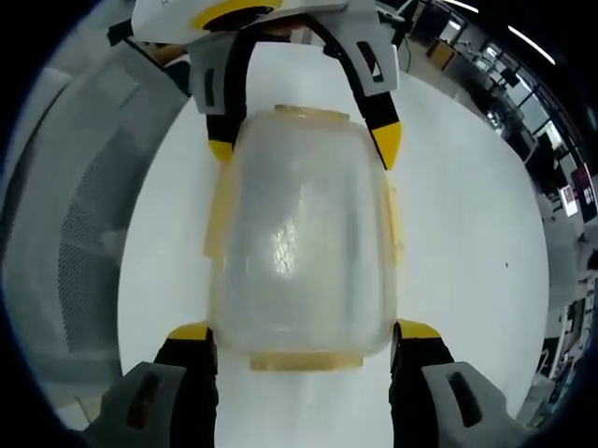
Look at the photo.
Of the two, the surface at x=445, y=283 and the surface at x=313, y=119, which is closest to the camera? Reply in plain English.
The surface at x=313, y=119, by the look of it.
i need the depth for the surface at x=244, y=160
Reply in plain English.
5.7 inches.
Looking at this photo, what's the depth of the surface at x=272, y=260? Reply in plain English.
5.3 inches or so.
